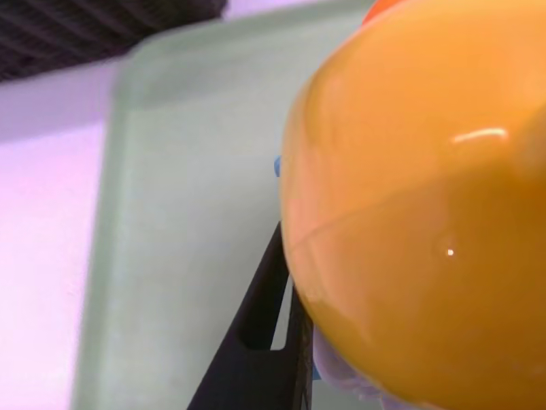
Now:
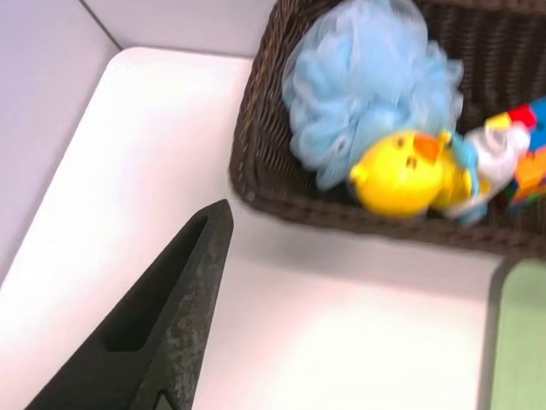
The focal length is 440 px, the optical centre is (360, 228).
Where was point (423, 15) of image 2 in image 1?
out of view
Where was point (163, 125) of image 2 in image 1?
out of view
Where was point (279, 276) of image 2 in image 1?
out of view
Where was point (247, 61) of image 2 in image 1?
out of view
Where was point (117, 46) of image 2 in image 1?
out of view
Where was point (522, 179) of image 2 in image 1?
out of view
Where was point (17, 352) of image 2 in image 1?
out of view
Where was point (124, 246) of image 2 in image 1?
out of view
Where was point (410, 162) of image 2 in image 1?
out of view
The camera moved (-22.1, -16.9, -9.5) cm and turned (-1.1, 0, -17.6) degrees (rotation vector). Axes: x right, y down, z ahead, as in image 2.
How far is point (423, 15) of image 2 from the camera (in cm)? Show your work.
Match in image 1: out of view, so can't triangulate
Estimated depth ≈ 34.0 cm
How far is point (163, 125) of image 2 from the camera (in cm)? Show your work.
Match in image 1: out of view, so can't triangulate
Estimated depth ≈ 43.8 cm
